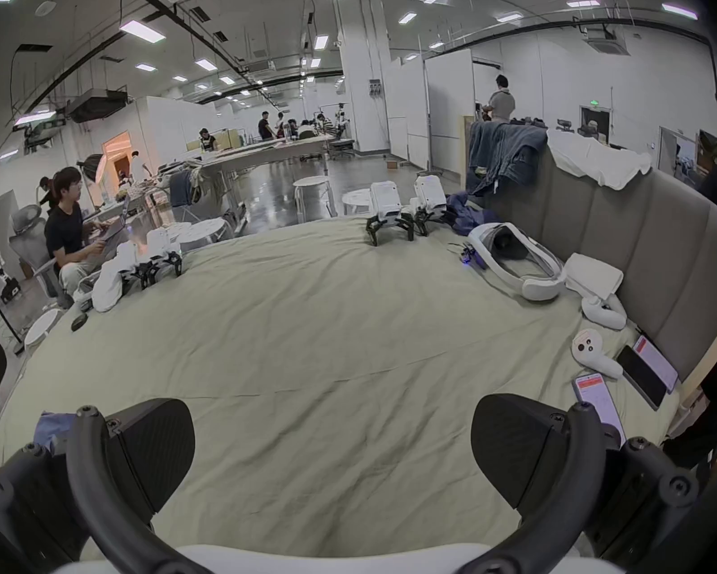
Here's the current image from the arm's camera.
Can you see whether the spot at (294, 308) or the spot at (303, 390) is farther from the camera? That's the spot at (294, 308).
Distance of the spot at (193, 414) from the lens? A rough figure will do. Close to 0.36 m.
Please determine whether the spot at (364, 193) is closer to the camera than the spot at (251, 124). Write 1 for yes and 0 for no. 1
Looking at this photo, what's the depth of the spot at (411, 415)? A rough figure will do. Around 0.36 m.
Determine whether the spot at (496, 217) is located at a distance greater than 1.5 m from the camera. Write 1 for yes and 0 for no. 0
